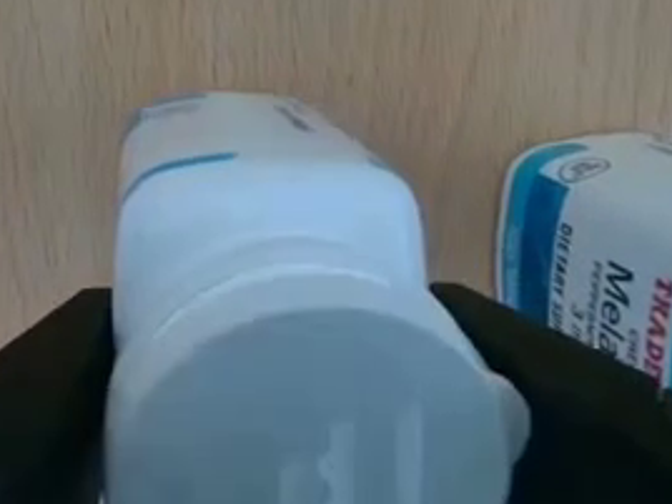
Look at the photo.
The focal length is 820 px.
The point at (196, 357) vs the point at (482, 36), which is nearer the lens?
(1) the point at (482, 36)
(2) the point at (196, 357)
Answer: 2
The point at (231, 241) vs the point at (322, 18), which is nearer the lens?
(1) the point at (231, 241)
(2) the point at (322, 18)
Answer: 1
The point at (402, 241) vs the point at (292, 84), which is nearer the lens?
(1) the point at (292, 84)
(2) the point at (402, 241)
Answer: 2
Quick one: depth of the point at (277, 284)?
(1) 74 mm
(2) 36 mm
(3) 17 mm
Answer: 1
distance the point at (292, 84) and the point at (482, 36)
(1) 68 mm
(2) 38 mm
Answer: 2
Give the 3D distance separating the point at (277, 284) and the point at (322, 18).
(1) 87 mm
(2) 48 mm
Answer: 1
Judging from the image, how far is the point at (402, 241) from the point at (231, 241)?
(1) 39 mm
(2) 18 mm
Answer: 2
